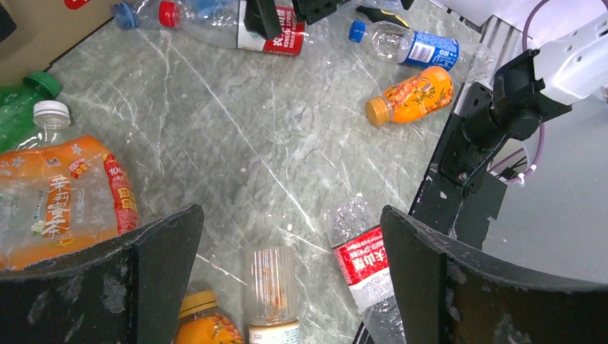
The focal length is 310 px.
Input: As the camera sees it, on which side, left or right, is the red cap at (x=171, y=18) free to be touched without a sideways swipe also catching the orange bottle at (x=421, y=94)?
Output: left
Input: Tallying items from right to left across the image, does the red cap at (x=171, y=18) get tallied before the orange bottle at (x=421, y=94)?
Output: no
